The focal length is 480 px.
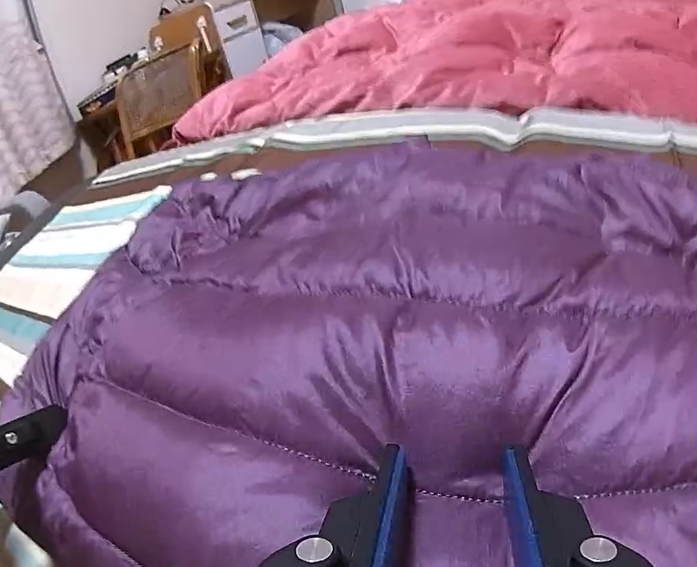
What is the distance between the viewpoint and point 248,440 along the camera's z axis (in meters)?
0.150

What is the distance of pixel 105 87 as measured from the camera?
5.807 ft

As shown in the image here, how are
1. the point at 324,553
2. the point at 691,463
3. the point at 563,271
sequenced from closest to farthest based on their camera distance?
the point at 324,553, the point at 691,463, the point at 563,271

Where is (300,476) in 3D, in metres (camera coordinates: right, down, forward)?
(-0.016, 0.056, 0.133)

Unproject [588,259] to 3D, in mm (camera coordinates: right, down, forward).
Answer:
(87, -11, 158)

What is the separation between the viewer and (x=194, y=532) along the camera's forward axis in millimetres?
126

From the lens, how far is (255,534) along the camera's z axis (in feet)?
0.389

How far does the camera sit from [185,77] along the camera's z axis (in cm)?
137.4

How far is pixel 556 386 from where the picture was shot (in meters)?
0.119

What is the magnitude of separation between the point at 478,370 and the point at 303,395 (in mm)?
54

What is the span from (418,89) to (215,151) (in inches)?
10.71

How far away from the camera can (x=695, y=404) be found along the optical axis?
101 millimetres

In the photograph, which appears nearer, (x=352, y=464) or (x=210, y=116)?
(x=352, y=464)

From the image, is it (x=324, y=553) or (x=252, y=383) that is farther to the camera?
(x=252, y=383)

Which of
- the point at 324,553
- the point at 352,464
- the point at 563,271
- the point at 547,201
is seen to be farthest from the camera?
the point at 547,201

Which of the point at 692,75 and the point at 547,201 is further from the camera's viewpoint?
the point at 692,75

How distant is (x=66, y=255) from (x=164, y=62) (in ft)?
3.786

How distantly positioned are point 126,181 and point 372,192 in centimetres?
54.7

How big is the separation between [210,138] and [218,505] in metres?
0.773

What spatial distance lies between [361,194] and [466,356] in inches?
5.18

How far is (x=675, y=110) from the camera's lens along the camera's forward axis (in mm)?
428

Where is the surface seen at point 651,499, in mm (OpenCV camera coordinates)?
(76, 55, 95)

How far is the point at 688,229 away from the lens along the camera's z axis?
16.4cm
